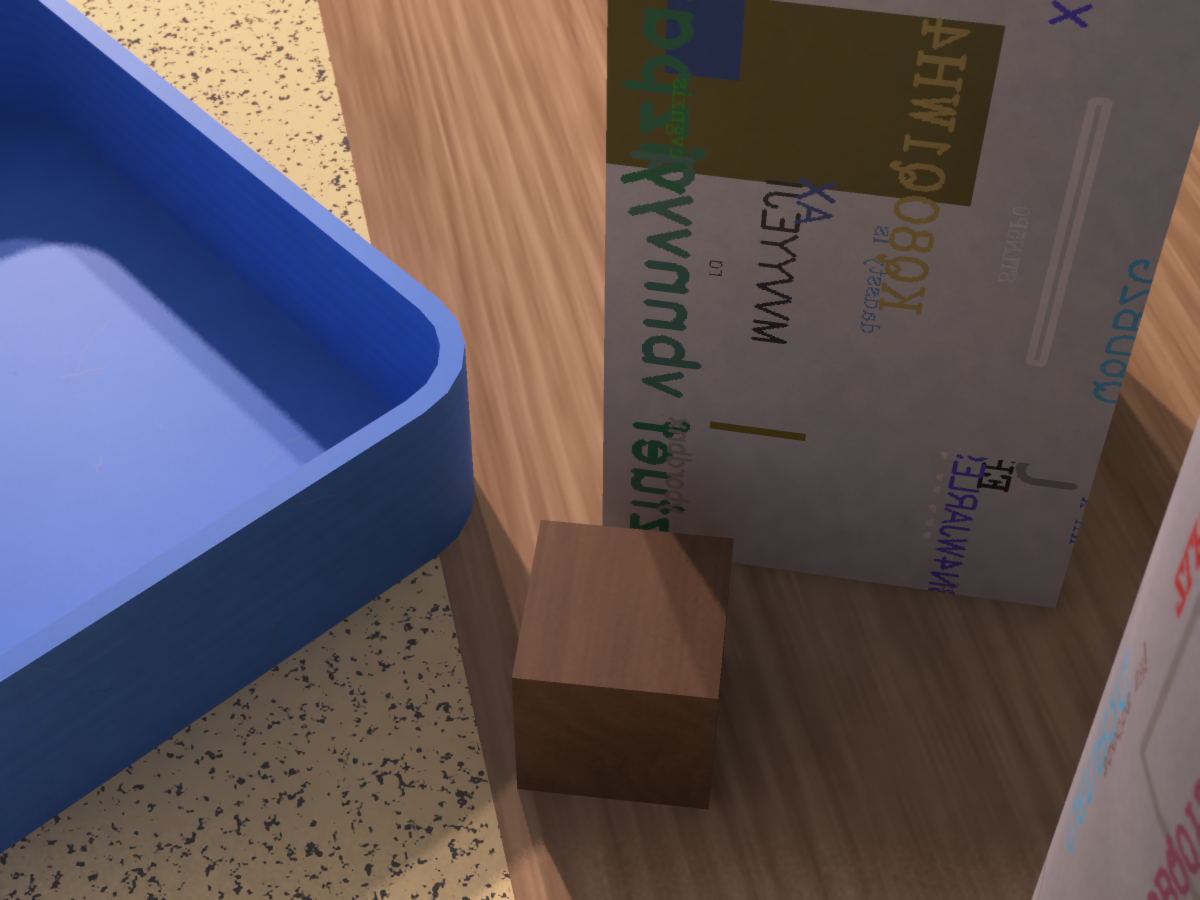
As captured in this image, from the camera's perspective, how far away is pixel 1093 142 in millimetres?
242

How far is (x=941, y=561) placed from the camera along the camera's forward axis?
1.005 feet

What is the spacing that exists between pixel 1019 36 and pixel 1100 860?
113 millimetres

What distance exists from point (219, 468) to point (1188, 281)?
182 millimetres

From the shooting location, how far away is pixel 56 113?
386 mm

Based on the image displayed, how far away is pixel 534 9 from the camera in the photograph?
41.9cm

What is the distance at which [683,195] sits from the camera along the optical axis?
0.853ft

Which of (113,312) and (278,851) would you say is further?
(113,312)

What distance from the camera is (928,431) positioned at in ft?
0.935

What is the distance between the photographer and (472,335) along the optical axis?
352 mm

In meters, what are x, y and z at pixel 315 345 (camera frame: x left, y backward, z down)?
(0.051, -0.346, -0.019)

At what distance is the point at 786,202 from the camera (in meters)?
0.258

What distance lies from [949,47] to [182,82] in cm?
21.3

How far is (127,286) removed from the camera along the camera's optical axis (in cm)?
35.6

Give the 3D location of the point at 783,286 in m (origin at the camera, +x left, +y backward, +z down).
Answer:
(-0.026, -0.269, -0.023)

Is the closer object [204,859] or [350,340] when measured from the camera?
[204,859]

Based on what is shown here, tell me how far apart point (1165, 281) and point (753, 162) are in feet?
0.456

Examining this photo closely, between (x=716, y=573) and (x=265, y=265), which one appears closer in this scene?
(x=716, y=573)

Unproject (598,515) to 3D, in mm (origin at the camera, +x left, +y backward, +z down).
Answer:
(0, -323, 11)

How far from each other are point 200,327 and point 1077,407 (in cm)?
15.9

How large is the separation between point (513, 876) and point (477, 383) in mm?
99
